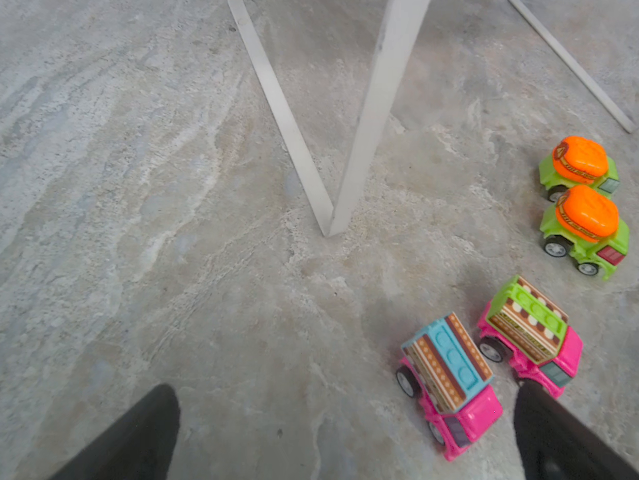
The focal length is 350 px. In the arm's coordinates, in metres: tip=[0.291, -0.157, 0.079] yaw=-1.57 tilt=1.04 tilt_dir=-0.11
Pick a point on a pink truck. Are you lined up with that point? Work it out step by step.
Pink truck: pixel (528, 335)
Spot straight below the gripper: (315, 417)
Gap right in the picture ≈ 0.092 m
Gap up in the picture ≈ 0.028 m
Picture right, in the arm's axes = (cos(yaw), sin(yaw)) = (cos(-1.57), sin(-1.57)) = (0.001, -1.000)
Picture up, in the arm's axes = (-sin(yaw), cos(yaw)) = (1.000, 0.001)
Move = gap right · picture right + gap up · picture up = 0.092 · (0.001, -1.000) + 0.028 · (1.000, 0.001) = (0.028, -0.092) m
New position = tip + move = (0.291, -0.157) + (0.028, -0.092) = (0.319, -0.249) m
Length of the move = √(0.028² + (-0.092)²) = 0.096 m
Lined up (within 0.02 m)? 0.096 ≥ 0.02, so no
